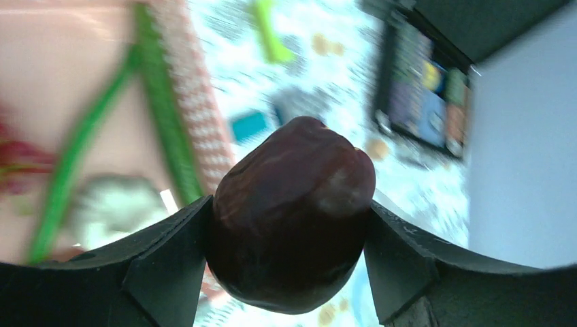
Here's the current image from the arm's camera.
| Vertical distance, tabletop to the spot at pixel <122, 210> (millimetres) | 31 |
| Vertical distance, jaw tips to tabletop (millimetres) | 204 |
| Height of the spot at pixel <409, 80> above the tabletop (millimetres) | 44 |
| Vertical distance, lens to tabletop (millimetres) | 325 |
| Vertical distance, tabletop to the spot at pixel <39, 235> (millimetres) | 18 |
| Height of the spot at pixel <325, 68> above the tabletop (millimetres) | 0 |
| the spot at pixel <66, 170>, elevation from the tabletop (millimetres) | 16 |
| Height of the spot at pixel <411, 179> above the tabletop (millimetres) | 0 |
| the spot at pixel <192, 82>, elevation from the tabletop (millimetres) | 51 |
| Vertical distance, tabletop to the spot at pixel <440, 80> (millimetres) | 27 |
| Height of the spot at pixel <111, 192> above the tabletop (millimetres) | 23 |
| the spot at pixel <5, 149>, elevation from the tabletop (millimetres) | 33 |
